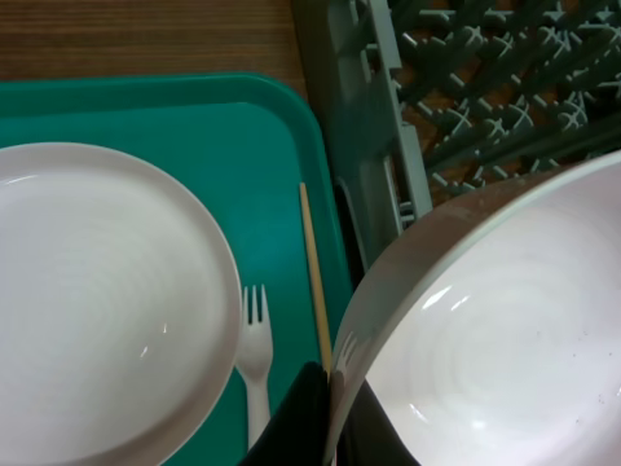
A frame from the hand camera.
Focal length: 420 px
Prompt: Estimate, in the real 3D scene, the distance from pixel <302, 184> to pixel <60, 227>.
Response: 0.143 meters

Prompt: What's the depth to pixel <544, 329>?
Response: 0.109 meters

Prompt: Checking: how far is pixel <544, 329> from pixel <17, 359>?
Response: 0.252 meters

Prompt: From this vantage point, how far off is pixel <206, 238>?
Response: 0.250 meters

